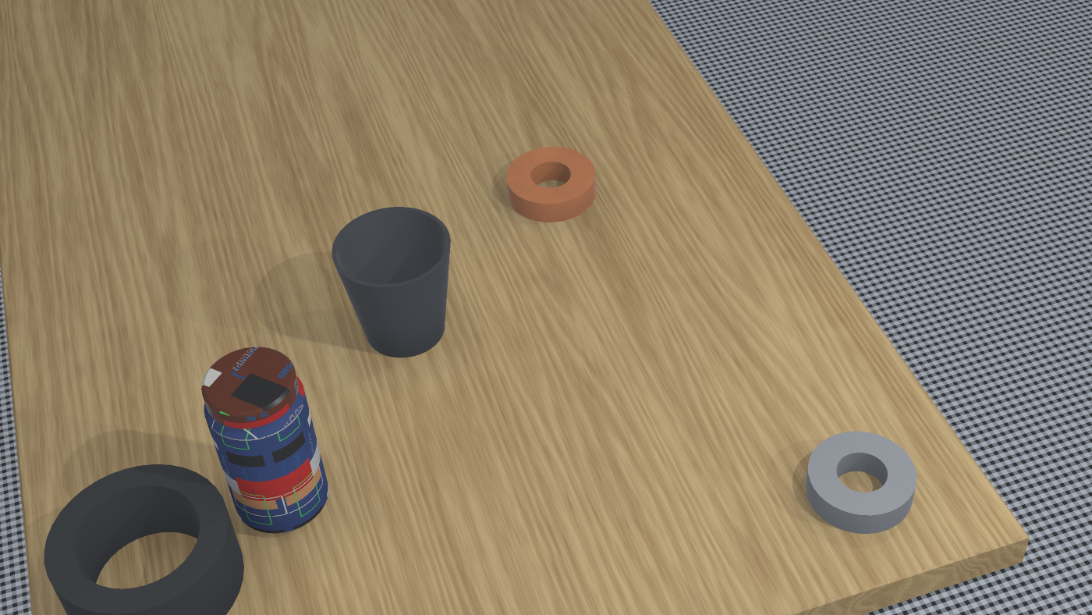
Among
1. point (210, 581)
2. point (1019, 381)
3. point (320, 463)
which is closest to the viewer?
point (210, 581)

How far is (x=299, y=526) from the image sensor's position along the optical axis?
92.2cm

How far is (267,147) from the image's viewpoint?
3.982 ft

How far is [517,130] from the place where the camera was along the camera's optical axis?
3.978 ft

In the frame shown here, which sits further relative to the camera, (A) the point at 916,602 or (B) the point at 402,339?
(A) the point at 916,602

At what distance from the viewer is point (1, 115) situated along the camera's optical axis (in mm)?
1265

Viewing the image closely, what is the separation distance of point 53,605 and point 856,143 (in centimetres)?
194.1

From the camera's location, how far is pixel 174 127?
1.240 meters

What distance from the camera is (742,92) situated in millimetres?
2698

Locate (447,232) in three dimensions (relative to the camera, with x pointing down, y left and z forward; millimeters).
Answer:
(-52, 68, 1002)

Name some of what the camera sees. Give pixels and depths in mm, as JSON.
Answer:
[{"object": "cup", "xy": [392, 260], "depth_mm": 1047}]

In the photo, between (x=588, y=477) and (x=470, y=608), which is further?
(x=588, y=477)

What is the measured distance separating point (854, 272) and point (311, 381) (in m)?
1.482

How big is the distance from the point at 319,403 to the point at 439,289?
116mm

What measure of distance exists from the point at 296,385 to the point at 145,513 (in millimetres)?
144

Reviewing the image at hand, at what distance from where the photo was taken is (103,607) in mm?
838

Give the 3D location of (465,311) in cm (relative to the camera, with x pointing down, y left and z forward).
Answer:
(0.3, 5.9, 106.3)

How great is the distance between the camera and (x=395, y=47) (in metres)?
1.309
